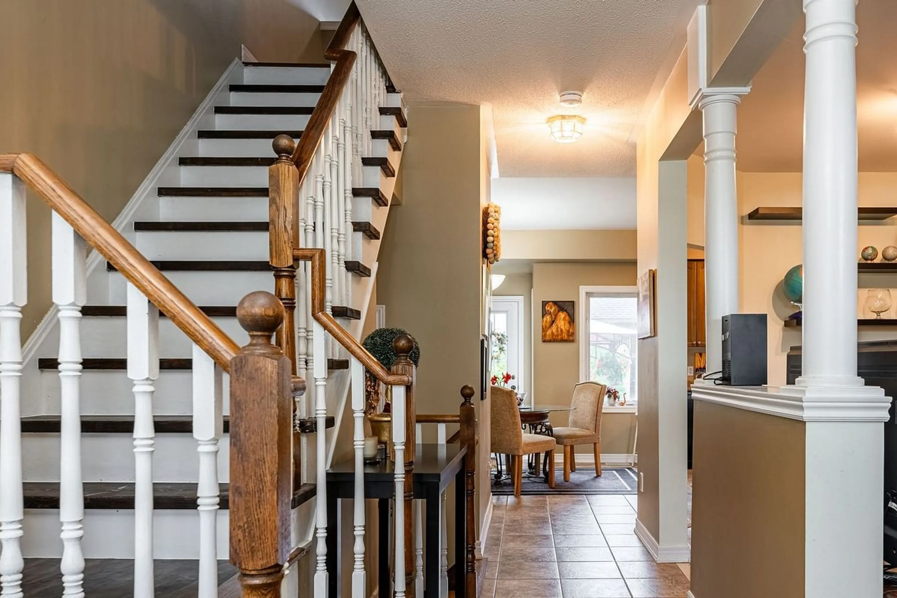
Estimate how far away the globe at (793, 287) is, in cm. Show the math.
Edge pixels: (798, 264), (797, 305)
Real size ~ 32.7 cm
Apparent size = sqrt((798 - 797)**2 + (305 - 264)**2) = 41 px
Focal length ~ 670 px
Distance from the camera = focal length * real size / apparent size = 670 * 32.7 / 41 = 534.4 cm
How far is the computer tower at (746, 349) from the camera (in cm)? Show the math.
Edge pixels: (744, 313), (744, 386)
Real size ~ 27.3 cm
Apparent size = 386 - 313 = 73 px
Distance from the camera = focal length * real size / apparent size = 670 * 27.3 / 73 = 250.6 cm
